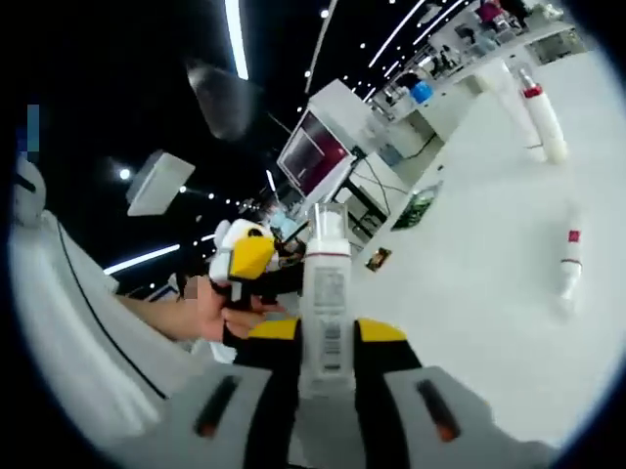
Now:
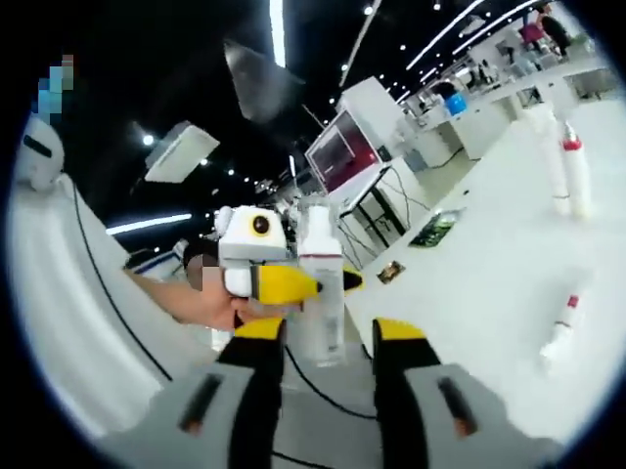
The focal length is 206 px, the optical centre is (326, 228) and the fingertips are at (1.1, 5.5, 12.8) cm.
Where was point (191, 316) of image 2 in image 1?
[182, 331]
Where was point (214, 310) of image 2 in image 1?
[206, 323]
